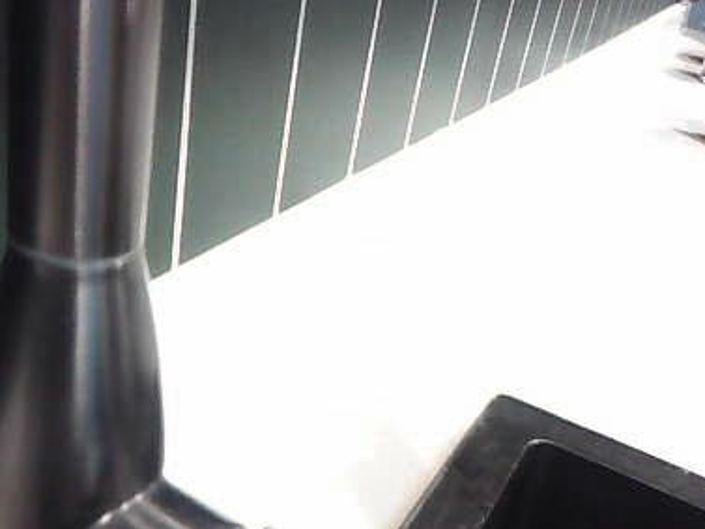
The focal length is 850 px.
I want to know how far the surface at (x=4, y=101) is from the camera. In cm, please. Answer: I'd say 22.4 cm.
Estimate the camera's range to the surface at (x=322, y=36). In cm, please. Answer: The depth is 38.0 cm.
Looking at this photo, what's the depth of the surface at (x=457, y=290) in cm? Answer: Its depth is about 49.4 cm.
Which lies at the greater depth: the surface at (x=659, y=255) or the surface at (x=434, y=386)? Answer: I'd go with the surface at (x=659, y=255).
Depth of the surface at (x=457, y=75) from the viewer in cm? Answer: About 56.3 cm from the camera.
What distance separates the surface at (x=234, y=425) from the camera in cm? Answer: Looks like 34.9 cm.
